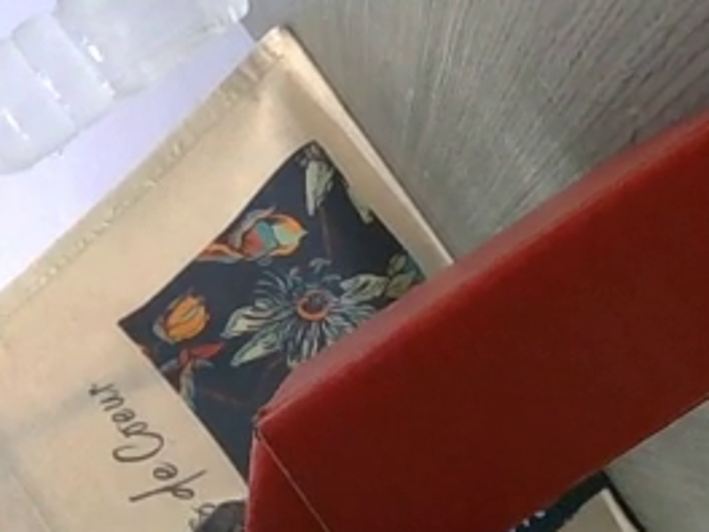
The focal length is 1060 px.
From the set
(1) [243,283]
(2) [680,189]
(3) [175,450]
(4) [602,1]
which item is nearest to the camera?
(2) [680,189]

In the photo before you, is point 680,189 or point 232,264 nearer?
point 680,189

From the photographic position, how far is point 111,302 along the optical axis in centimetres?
50.5

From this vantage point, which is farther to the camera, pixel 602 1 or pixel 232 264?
pixel 232 264

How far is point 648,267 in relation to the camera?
0.376 feet

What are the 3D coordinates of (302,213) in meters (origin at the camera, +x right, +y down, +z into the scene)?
(-0.025, -0.024, 0.513)

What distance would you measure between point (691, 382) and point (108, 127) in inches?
28.05

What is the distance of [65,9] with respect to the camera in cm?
57.6

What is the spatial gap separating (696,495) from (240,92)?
301 mm

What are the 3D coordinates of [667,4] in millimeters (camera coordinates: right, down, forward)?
(44, -37, 154)

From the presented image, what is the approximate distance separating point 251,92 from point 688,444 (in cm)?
30.4

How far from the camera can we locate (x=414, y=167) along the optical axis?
451 mm

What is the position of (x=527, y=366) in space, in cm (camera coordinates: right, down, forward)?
(1.9, 1.1, 11.6)

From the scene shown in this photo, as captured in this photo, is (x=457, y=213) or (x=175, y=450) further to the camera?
(x=175, y=450)

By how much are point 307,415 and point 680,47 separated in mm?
83

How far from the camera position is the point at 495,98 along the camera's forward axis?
268 millimetres

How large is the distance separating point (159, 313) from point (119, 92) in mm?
149

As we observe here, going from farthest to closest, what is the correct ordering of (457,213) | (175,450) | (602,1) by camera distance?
(175,450) > (457,213) > (602,1)

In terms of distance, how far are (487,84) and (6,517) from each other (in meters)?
0.295

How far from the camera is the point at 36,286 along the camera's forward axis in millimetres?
505

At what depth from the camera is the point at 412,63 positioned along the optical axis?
0.333 meters

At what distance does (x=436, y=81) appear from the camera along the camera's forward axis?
1.042 ft

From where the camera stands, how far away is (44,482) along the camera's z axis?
453 millimetres
